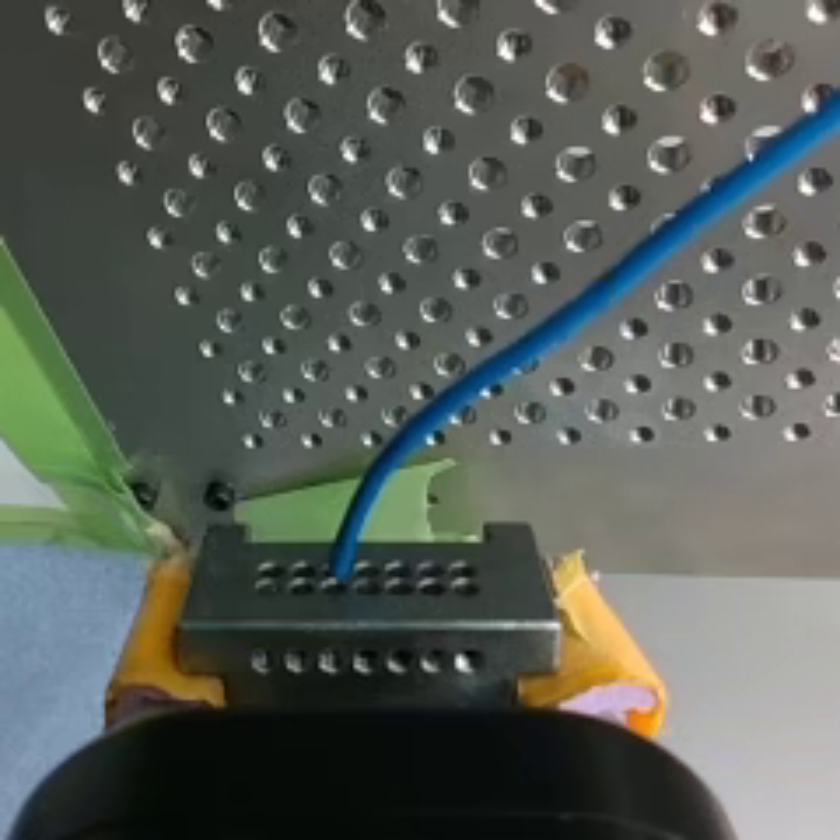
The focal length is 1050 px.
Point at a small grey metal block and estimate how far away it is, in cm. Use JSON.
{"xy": [421, 635], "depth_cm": 10.9}
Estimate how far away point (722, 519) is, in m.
0.331
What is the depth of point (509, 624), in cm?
10.9
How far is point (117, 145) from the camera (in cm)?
26.8
